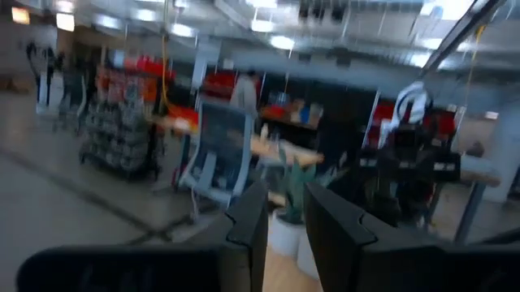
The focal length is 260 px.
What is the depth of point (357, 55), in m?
4.67
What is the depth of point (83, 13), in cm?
507.3
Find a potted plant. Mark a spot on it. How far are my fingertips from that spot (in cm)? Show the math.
Where the fingertips would meet: pixel (286, 194), depth ≈ 11.0 cm
Potted plant: pixel (288, 224), depth ≈ 63.0 cm
Forward = object depth − fingertip depth = 63.0 − 11.0 = 52.0 cm
Right of the fingertips ≈ 5.2 cm
Down from the fingertips ≈ 16.2 cm
Total distance = √(forward² + right² + down²) = √(52.0² + 5.2² + 16.2²) = 54.7 cm
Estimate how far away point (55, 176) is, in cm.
280.6
